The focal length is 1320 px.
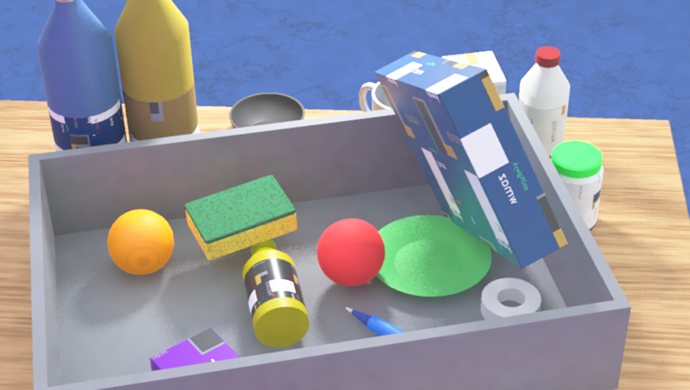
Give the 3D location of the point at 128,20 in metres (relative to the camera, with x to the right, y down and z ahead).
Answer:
(-0.253, -0.204, 1.541)

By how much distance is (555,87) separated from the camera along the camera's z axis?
1.657 meters

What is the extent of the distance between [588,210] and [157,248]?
0.517 meters

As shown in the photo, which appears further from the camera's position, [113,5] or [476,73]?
[113,5]

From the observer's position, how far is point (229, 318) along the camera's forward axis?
59.39 inches

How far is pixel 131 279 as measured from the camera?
1564 mm

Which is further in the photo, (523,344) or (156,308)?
(156,308)

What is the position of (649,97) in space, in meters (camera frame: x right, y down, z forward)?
(0.687, -0.221, 2.976)

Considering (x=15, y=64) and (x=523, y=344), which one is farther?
(x=15, y=64)

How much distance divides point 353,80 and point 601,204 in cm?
143.6

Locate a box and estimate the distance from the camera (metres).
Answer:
[472, 154], 1.331 metres

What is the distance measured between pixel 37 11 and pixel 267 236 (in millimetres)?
1965

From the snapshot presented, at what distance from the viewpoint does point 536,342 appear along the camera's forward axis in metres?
1.349

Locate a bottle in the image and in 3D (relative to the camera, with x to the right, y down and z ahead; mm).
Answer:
(546, 97), at (253, -122, 1657)

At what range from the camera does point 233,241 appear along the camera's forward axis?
1521 mm

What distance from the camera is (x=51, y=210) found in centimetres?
160.5

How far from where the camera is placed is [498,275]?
5.117 feet

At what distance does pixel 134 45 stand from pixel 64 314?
0.322m

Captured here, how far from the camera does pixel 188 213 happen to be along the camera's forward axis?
154.4 centimetres
